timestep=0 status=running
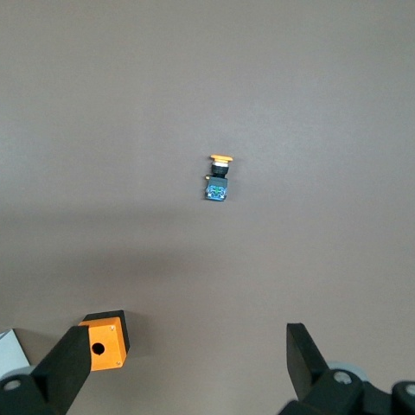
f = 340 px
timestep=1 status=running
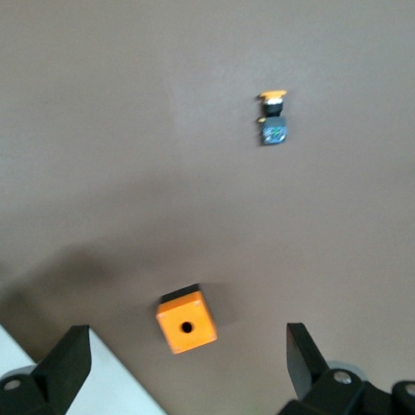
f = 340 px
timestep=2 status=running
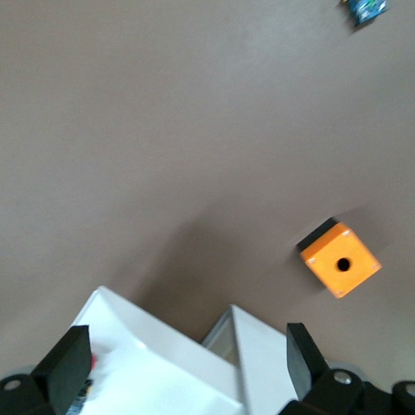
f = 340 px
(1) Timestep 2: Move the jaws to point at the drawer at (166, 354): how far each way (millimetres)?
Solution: Left: 33 mm; down: 111 mm
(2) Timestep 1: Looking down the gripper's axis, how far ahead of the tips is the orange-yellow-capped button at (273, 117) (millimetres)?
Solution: 362 mm
